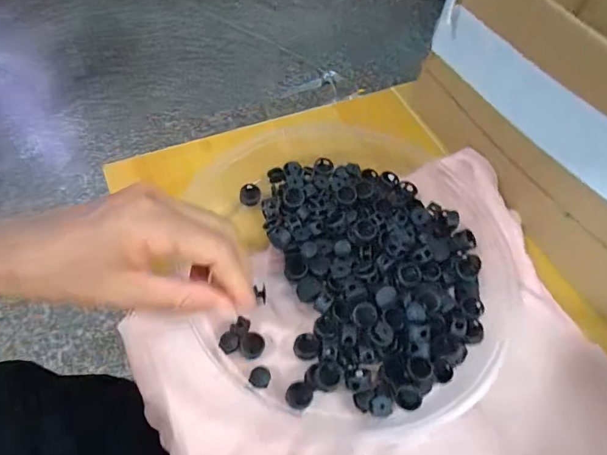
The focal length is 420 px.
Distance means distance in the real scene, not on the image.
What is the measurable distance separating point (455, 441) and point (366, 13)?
142.2cm

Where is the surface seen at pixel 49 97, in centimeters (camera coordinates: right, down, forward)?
(-69.6, -35.3, 110.3)

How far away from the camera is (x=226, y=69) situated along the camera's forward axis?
124.6 cm

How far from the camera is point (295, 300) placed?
31.0cm

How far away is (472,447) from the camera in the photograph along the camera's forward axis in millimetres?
269

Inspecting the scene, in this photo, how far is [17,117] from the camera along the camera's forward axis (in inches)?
41.99

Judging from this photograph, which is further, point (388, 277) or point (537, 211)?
point (537, 211)

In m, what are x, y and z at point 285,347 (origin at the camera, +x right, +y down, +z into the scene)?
(-0.013, 0.085, 0.291)

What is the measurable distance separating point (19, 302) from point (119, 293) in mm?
766

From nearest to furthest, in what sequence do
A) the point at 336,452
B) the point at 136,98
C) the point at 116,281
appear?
1. the point at 116,281
2. the point at 336,452
3. the point at 136,98

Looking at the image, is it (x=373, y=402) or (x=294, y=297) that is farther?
(x=294, y=297)

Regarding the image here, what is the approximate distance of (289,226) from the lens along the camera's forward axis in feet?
1.06

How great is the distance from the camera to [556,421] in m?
0.28

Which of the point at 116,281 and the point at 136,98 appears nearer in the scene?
the point at 116,281

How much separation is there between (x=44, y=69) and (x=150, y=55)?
11.49 inches

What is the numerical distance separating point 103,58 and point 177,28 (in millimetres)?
262

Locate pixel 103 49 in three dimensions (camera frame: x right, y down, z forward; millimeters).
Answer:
(-582, -512, 1183)

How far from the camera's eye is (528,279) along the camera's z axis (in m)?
0.34

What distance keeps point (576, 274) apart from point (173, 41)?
1270 mm

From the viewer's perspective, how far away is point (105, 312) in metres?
0.81

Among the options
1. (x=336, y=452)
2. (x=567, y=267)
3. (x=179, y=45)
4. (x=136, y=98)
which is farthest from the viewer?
(x=179, y=45)

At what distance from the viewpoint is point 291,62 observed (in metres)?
1.27

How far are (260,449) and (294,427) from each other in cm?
2.5
